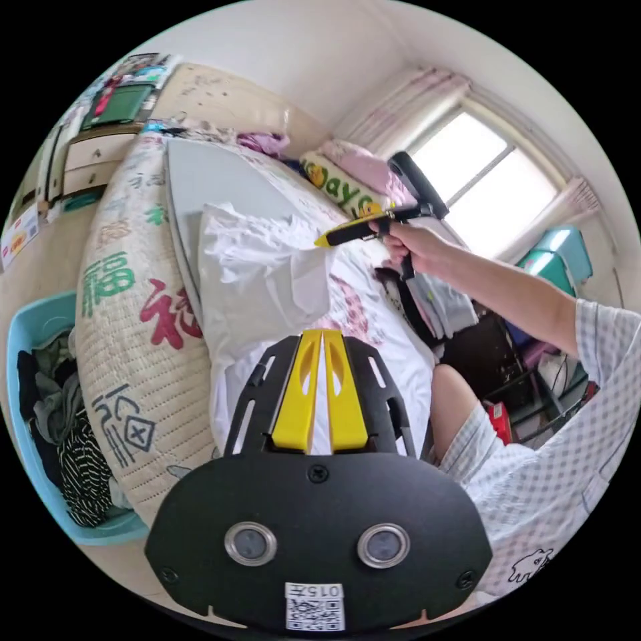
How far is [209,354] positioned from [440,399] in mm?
738

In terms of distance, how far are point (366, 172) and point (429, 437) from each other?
1.866m

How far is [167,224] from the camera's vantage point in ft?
0.978

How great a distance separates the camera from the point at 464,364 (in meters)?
1.186

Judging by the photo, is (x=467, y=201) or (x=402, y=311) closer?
(x=402, y=311)

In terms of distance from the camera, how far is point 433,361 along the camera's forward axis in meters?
0.673

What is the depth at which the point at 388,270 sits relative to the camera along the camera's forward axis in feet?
2.755

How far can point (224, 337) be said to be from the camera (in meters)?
0.225

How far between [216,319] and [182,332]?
0.185 feet

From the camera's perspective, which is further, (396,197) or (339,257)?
(396,197)

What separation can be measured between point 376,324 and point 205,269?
17.60 inches

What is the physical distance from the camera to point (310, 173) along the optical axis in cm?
150.6

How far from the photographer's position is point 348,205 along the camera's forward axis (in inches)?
58.05

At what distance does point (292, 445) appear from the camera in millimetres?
60

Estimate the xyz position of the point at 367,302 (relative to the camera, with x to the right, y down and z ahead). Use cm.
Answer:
(14.3, -7.6, 58.2)

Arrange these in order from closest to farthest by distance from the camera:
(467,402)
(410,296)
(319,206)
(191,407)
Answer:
1. (191,407)
2. (467,402)
3. (410,296)
4. (319,206)

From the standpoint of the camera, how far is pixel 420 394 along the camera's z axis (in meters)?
0.471

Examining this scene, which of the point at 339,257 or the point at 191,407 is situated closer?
the point at 191,407

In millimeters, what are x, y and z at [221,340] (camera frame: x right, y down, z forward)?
(-132, 18, 223)

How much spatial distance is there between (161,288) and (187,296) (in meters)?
0.049

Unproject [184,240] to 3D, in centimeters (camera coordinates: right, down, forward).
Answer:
(-27.4, -17.2, 28.9)

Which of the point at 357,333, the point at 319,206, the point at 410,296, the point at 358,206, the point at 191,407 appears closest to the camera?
the point at 191,407

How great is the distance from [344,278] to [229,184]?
0.569 m
